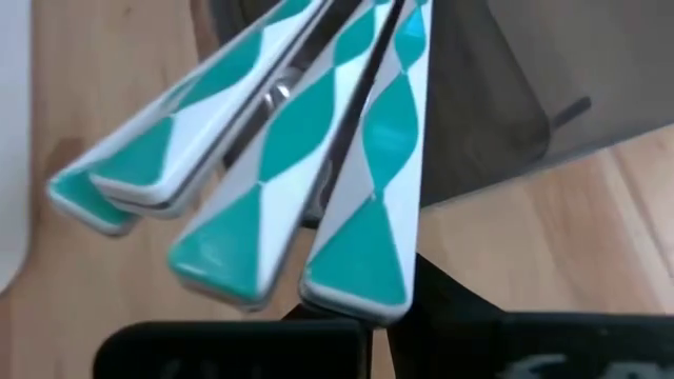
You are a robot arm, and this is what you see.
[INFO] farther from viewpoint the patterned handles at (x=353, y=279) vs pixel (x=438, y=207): pixel (x=438, y=207)
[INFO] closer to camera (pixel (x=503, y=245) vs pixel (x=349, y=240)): pixel (x=349, y=240)
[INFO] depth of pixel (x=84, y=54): 17 cm
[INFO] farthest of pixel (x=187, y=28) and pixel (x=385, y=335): pixel (x=187, y=28)
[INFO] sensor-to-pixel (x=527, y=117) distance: 16 cm
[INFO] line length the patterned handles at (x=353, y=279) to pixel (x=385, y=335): 9 cm
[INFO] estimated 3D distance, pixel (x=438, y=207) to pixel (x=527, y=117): 6 cm
